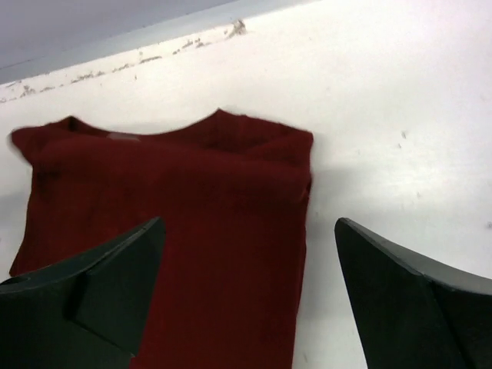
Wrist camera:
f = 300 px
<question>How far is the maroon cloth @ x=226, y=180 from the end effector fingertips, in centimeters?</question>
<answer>9.0 centimetres</answer>
